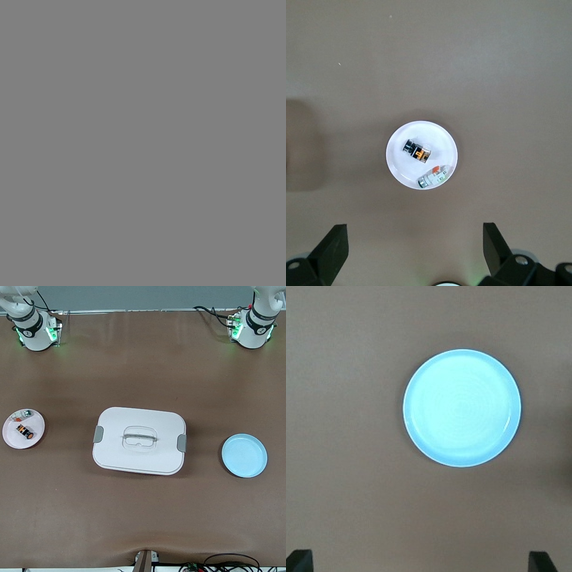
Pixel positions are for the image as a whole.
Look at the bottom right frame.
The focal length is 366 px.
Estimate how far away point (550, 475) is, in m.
0.614
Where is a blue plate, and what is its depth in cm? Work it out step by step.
Location: (461, 407)
Endpoints: (420, 450), (504, 366)
Size in the image = sqrt((504 - 420)**2 + (450 - 366)**2) = 119 px
Actual size ~ 18.7 cm
Distance from the camera = focal length * actual size / size in the image = 366 * 18.7 / 119 = 57.5 cm
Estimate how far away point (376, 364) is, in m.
0.581
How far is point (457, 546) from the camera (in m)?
0.627
